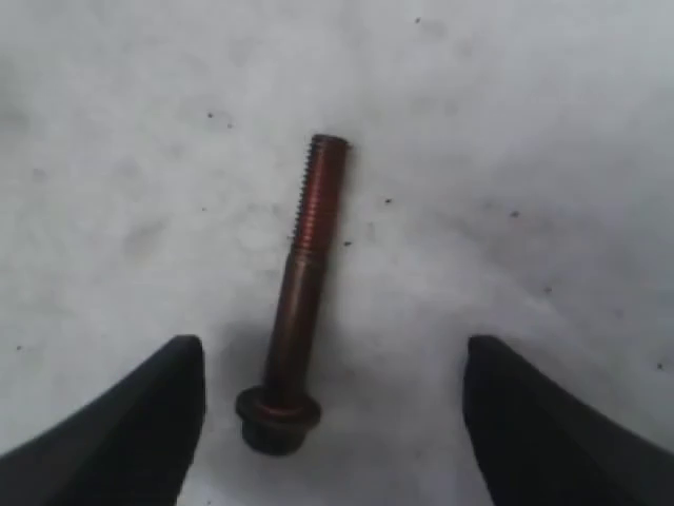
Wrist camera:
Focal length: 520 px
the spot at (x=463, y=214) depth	4.8 in
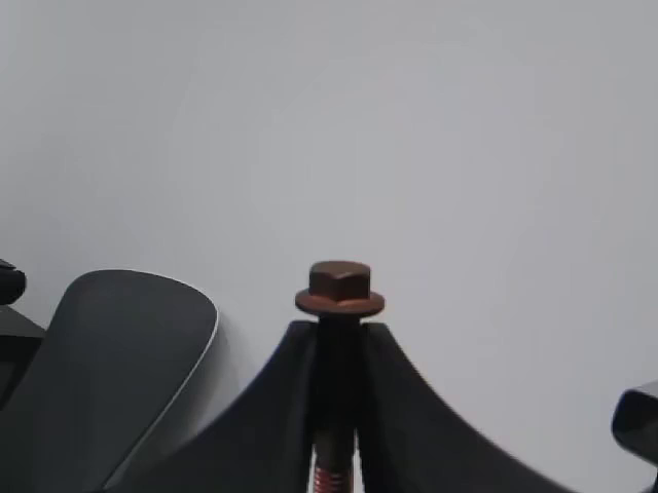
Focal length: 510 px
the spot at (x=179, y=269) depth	43.9 in
